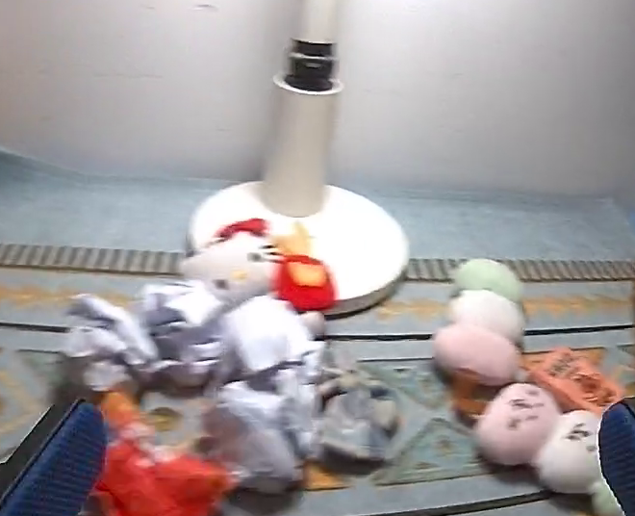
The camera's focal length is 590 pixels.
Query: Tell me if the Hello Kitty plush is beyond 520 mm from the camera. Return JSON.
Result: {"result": false}
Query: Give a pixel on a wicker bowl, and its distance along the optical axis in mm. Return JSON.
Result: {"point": null, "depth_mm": null}
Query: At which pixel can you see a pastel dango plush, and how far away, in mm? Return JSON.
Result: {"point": [518, 428], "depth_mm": 277}
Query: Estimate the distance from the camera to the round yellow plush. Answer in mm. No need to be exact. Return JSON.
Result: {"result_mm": null}
